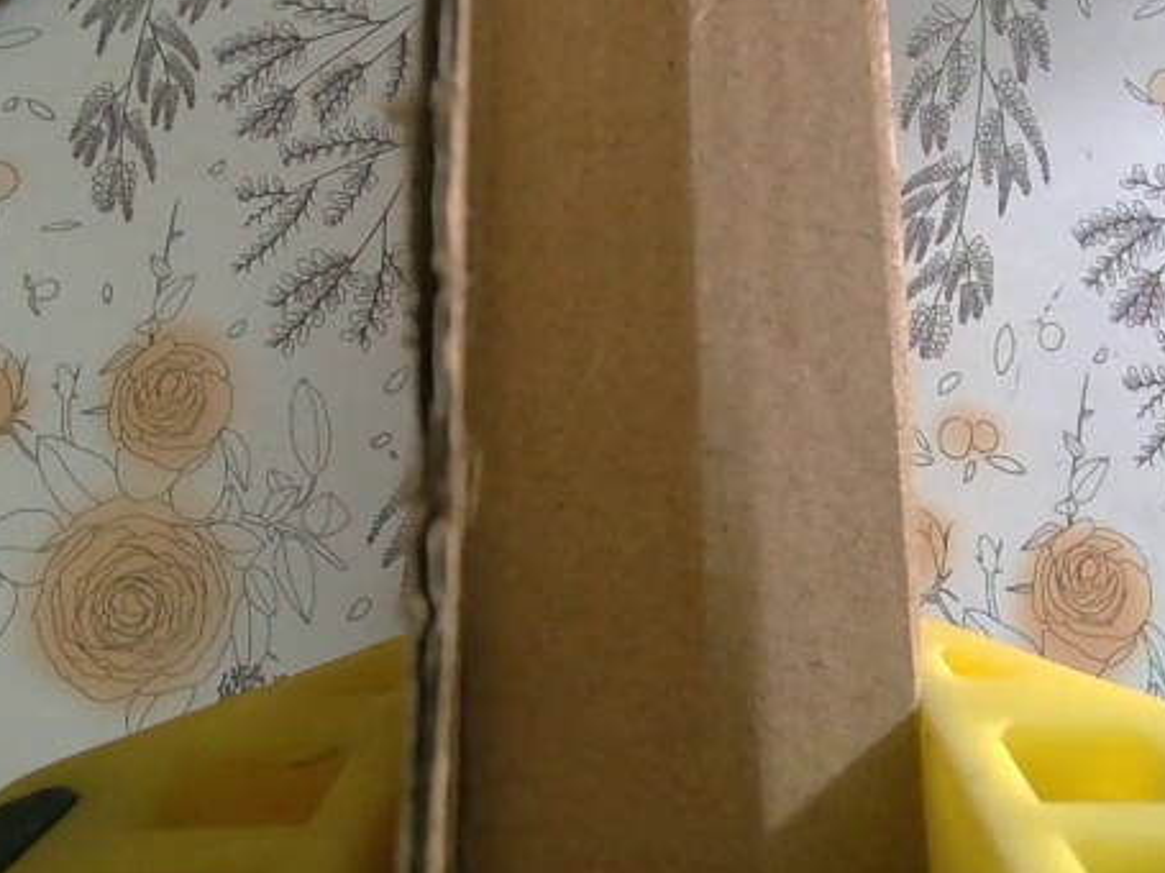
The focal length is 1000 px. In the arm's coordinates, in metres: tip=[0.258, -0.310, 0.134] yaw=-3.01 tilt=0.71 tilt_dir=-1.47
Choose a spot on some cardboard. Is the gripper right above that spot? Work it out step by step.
Cardboard: at (664, 526)
Spot straight below the gripper: (673, 673)
Offset right in the image ≈ -0.001 m
Offset up in the image ≈ 0.012 m
Image right, in the arm's axes = (cos(yaw), sin(yaw)) = (cos(-3.01), sin(-3.01)) = (-0.991, -0.131)
Image up, in the arm's axes = (-sin(yaw), cos(yaw)) = (0.131, -0.991)
Move = offset right · image right + offset up · image up = -0.001 · (-0.991, -0.131) + 0.012 · (0.131, -0.991) = (0.003, -0.012) m
Goal = tip + move = (0.258, -0.310) + (0.003, -0.012) = (0.261, -0.322) m
Length of the move = √(0.003² + (-0.012)²) = 0.012 m
Lined up (within 0.02 m)? 0.012 < 0.02, so yes
